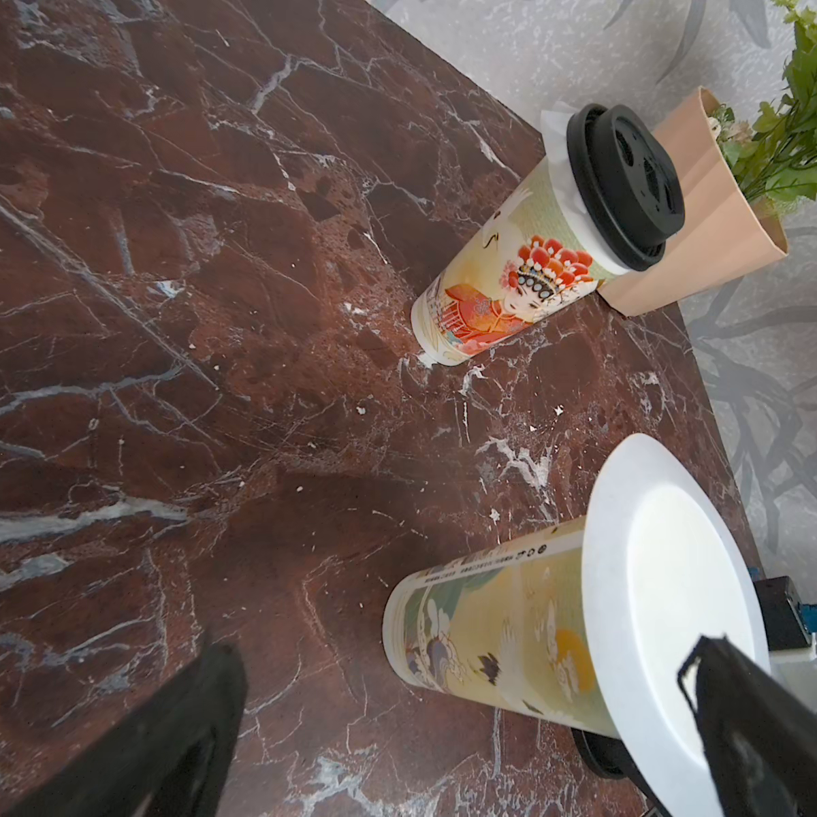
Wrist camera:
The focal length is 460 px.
From the gripper's perspective, how far above or below its aim is the cup seen at column 584, row 222? Answer in a sentence. -> The tool-frame vertical offset from the gripper line to the cup seen at column 584, row 222 comes out to 6.0 centimeters up.
From the gripper's perspective, how far above or below its aim is the black lid? Answer in a sentence. -> The tool-frame vertical offset from the gripper line to the black lid comes out to 8.2 centimeters up.
My fingers vs the cup seen at column 584, row 222: how far apart, left to right? Answer in a sentence. -> Centering the tool tip on the cup seen at column 584, row 222 calls for a sideways translation of 6.3 centimeters to the right.
How far to the left or right of where the gripper is pointing is the black lid? Answer in a sentence. -> The arm's lateral step to align the jaws with the black lid is 7.9 centimeters to the right.
Determine the axial distance between the fingertips and the black lid. Answer in a sentence. -> The forward distance from the fingertips along the tool axis to the black lid is 18.8 centimeters.
Depth reading at the cup seen at column 584, row 222? Answer in a sentence. -> The range from the camera to the cup seen at column 584, row 222 is 24.2 centimeters.
